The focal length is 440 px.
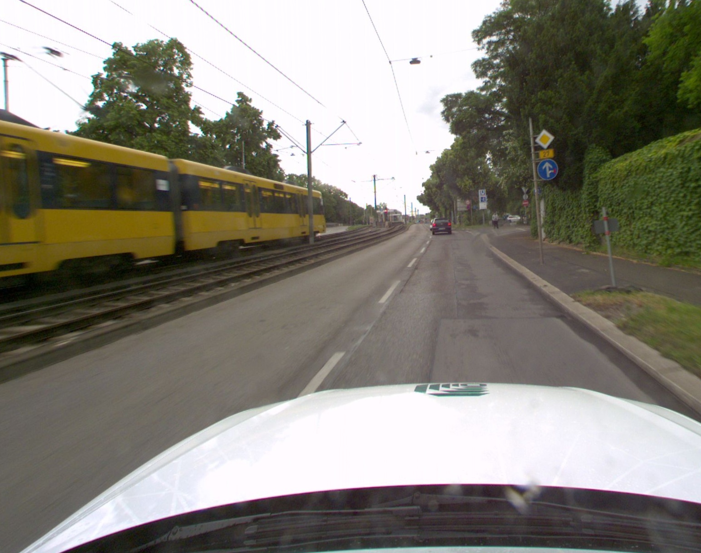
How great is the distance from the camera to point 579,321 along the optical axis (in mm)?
6084

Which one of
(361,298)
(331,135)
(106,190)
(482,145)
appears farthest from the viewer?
(482,145)

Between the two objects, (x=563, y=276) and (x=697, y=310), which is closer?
(x=697, y=310)

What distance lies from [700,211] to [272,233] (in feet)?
60.6

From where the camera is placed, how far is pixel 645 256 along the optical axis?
10.2m

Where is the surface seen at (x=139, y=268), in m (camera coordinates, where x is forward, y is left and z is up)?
(13.88, 5.62, 0.33)

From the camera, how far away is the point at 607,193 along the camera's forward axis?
1245 cm

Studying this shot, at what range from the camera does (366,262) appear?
53.1 ft

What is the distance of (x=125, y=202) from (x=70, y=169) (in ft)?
15.2

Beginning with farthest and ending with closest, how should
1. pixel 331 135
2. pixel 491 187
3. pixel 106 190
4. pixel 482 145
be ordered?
pixel 491 187, pixel 482 145, pixel 331 135, pixel 106 190

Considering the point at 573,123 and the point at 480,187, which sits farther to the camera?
the point at 480,187

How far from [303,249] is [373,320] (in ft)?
58.7

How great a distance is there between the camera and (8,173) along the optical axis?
993 centimetres

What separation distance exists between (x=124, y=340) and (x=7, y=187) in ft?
17.4

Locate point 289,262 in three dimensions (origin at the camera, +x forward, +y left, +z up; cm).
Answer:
(1839, 221, 62)

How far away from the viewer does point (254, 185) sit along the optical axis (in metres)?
20.9

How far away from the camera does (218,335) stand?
6837mm

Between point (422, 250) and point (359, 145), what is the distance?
8.76m

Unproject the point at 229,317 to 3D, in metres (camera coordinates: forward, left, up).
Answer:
(8.06, 1.89, -0.62)

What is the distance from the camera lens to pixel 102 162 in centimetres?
1222

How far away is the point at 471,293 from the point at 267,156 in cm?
4852

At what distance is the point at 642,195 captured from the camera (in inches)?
404

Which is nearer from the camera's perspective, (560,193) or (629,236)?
(629,236)
